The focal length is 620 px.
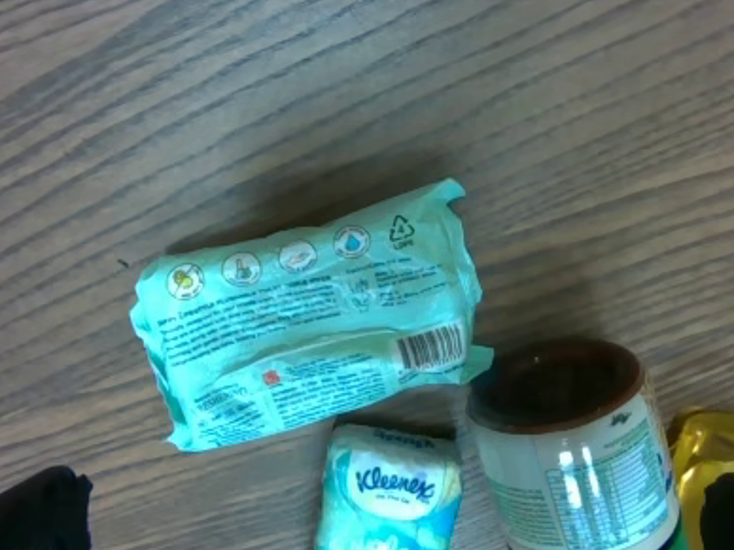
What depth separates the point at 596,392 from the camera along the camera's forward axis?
0.20 metres

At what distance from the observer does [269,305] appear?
8.47 inches

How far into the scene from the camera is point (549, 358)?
9.21 inches

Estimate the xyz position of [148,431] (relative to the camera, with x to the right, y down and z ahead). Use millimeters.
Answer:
(-88, 64, 255)

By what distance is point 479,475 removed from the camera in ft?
0.86

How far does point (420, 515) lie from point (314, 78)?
167mm

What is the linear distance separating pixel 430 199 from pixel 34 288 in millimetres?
152

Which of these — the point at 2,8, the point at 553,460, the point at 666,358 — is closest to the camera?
the point at 553,460

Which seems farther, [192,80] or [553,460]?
[192,80]

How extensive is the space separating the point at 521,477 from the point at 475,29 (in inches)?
6.16

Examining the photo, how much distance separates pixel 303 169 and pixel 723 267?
17.4 cm

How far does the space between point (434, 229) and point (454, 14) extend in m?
0.08

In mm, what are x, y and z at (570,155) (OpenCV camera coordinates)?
(78, -45, 229)

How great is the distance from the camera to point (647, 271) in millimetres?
241

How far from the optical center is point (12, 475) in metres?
0.26

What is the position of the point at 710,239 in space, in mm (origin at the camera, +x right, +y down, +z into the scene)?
(139, -15, 238)

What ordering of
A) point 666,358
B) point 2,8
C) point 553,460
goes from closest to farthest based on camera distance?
point 553,460, point 2,8, point 666,358

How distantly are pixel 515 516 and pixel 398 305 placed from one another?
0.276ft

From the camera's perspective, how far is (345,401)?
0.749 ft

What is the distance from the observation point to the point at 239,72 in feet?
0.72

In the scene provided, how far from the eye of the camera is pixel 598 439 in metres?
0.19

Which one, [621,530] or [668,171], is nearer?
[621,530]

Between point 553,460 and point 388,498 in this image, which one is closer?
point 553,460
